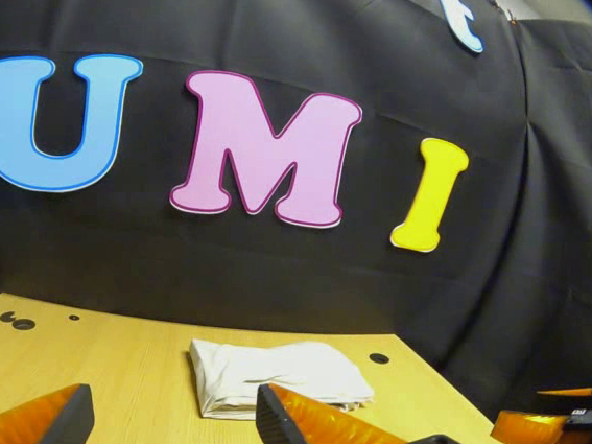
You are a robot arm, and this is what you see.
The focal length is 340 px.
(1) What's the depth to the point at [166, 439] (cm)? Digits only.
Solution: 35.2
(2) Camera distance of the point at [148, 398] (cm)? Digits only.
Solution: 43.2
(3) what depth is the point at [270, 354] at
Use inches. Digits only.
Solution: 24.4
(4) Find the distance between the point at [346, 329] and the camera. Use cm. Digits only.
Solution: 82.5
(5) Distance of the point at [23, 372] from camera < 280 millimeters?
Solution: no
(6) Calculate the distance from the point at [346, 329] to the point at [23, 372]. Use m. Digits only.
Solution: 0.739
